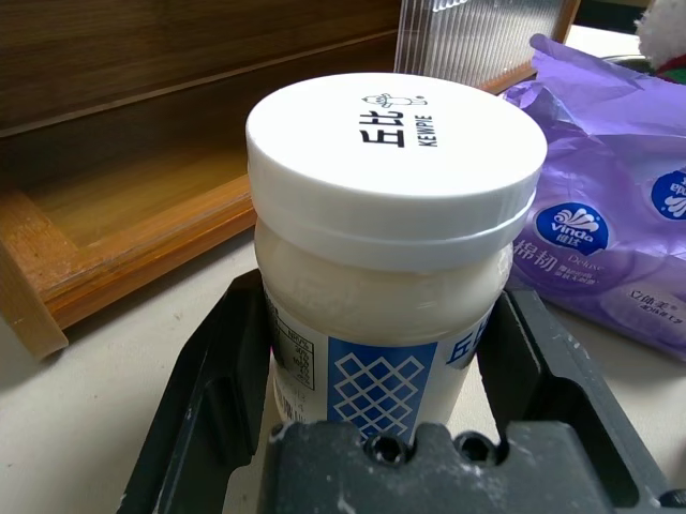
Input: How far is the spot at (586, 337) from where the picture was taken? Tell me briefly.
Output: The estimated depth of the spot at (586, 337) from the camera is 167 millimeters.
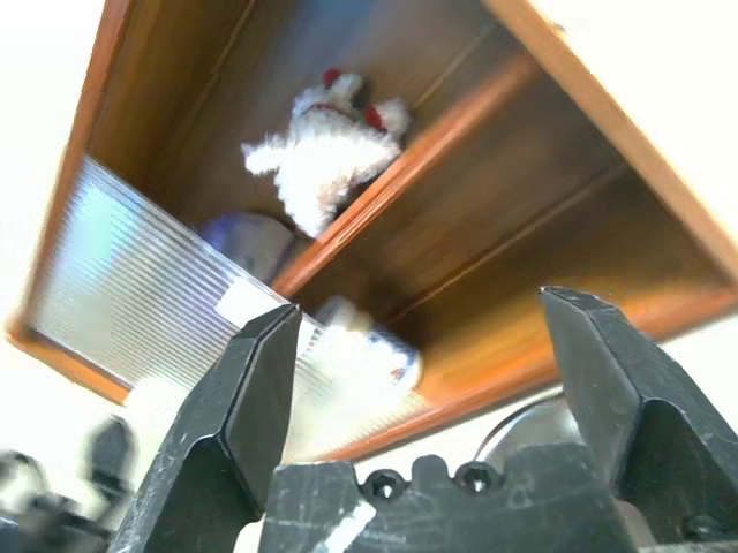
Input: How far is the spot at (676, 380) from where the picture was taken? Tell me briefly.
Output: The estimated depth of the spot at (676, 380) from the camera is 69 millimeters.
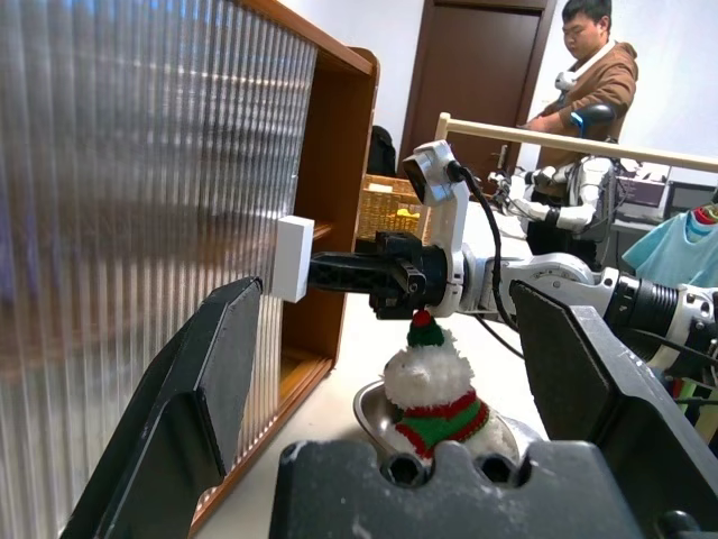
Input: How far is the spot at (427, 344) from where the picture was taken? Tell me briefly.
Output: The estimated depth of the spot at (427, 344) from the camera is 330 millimeters.
